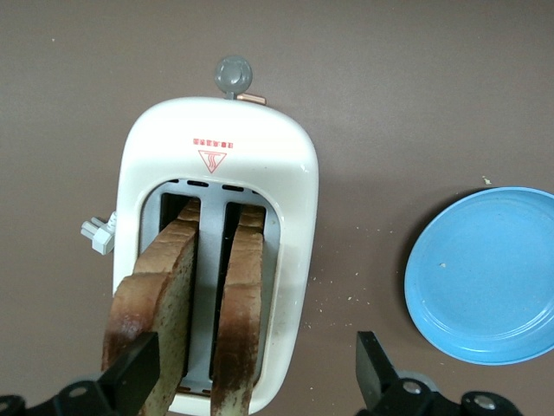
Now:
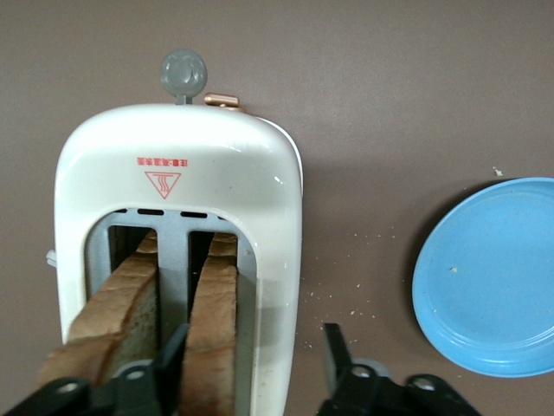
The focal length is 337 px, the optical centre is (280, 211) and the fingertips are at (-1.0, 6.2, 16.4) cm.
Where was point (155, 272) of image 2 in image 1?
[194, 234]
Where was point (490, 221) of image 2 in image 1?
[477, 224]
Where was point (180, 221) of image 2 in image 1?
[221, 193]
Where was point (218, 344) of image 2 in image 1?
[249, 283]
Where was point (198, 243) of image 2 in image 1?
[231, 214]
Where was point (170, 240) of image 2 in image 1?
[211, 208]
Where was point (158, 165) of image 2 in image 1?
[210, 145]
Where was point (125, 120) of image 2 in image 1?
[186, 108]
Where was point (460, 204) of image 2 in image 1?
[452, 206]
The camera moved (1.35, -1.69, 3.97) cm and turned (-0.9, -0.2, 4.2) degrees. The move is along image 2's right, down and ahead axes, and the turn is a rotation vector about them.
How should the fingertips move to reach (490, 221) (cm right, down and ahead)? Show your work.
Match in image 1: (477, 224)
Lens distortion: small
Without the rotation = (477, 224) rotated by (0.9, 0.2, -4.2) degrees = (479, 204)
Shift in y = 204 - 221 = -17 px
Pixels from centre = 204 - 211 = -7 px
Depth = (focal length * move down - pixels from centre * move ahead) / shift = (337 * (-1.69) - (-7) * 3.97) / (-17) = (-569.53 - (-27.79)) / (-17) = -541.74 / (-17) = 31.9 cm
Right of the camera ≈ 20.2 cm
Down from the camera ≈ 0.9 cm
Offset = (right, down, depth) - fingertips = (20.2, 0.9, 31.9) - (-1.0, 6.2, 16.4) = (21.2, -5.3, 15.5) cm
Between the fingers? no
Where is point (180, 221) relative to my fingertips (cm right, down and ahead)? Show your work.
Match in image 1: (221, 193)
Lens distortion: small
Without the rotation = (221, 193) rotated by (0.9, 0.2, -4.2) degrees = (221, 192)
Shift in x = 221 - 180 = 41 px
Pixels from centre = 221 - 280 = -59 px
Depth = (focal length * move right - pixels from centre * move ahead) / shift = (337 * 1.35 - (-59) * 3.97) / 41 = (454.95 - (-234.23)) / 41 = 689.18 / 41 = 16.8 cm
Right of the camera = (x - centre x) * depth / focal length = (180 - 280) * 16.8 / 337 = -5.0 cm
Down from the camera = (y - centre y) * depth / focal length = (221 - 211) * 16.8 / 337 = 0.5 cm
Offset = (right, down, depth) - fingertips = (-5.0, 0.5, 16.8) - (-1.0, 6.2, 16.4) = (-4.0, -5.7, 0.4) cm
Between the fingers? no
